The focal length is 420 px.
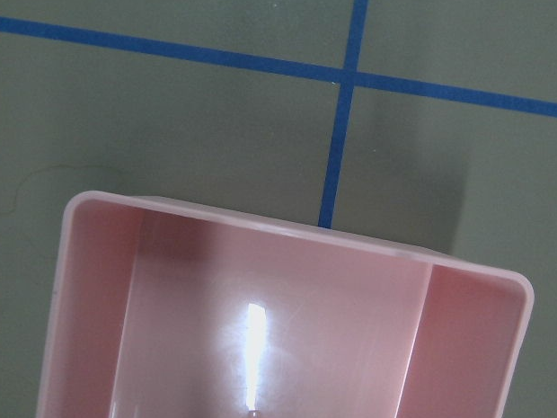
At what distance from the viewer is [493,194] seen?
31.4 cm

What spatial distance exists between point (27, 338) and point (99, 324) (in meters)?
0.097

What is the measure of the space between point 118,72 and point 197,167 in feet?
0.287

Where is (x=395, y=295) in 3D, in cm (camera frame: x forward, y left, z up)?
(31.8, -8.9, -6.6)

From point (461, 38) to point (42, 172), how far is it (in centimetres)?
32.0

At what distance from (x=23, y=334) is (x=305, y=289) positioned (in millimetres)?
221

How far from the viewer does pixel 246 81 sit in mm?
300

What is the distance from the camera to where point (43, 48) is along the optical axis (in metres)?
0.294

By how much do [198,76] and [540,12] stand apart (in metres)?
0.251

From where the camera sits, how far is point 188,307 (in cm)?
31.5

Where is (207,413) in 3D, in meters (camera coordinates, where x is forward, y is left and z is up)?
(0.324, 0.055, -0.159)

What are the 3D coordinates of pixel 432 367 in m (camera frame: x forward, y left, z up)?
(0.295, -0.109, -0.112)

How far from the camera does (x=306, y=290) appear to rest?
1.034 feet

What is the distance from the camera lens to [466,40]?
0.300 metres

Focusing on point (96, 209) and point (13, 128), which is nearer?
point (96, 209)

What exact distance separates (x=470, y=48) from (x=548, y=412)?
29.4cm

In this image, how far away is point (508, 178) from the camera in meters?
0.312

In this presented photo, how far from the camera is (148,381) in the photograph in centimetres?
32.1

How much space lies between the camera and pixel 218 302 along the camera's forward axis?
31.5cm

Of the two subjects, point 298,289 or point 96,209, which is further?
point 298,289

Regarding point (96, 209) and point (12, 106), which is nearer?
point (96, 209)
